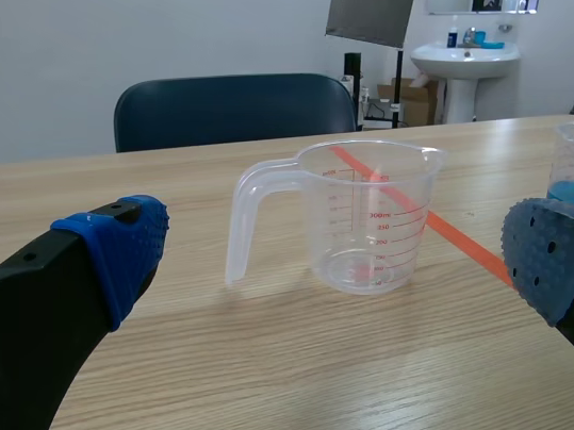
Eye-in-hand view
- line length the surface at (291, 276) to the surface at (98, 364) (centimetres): 13.5
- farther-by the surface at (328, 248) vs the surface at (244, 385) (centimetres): 5.3
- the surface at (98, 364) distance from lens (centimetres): 22.5
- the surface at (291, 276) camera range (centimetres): 30.2
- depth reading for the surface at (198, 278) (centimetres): 30.3
